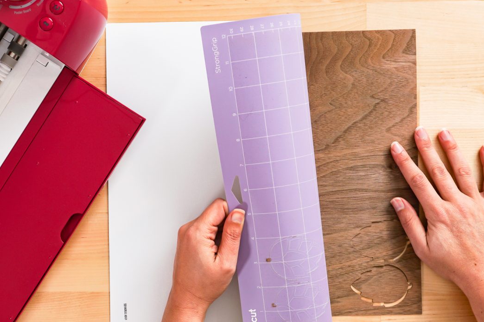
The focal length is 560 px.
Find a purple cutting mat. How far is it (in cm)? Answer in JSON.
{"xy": [270, 177], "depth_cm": 55.1}
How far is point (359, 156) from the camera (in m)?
0.615
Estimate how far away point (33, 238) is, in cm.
55.5
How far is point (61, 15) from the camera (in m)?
0.449
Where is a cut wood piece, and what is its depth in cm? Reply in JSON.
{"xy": [363, 165], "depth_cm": 61.6}
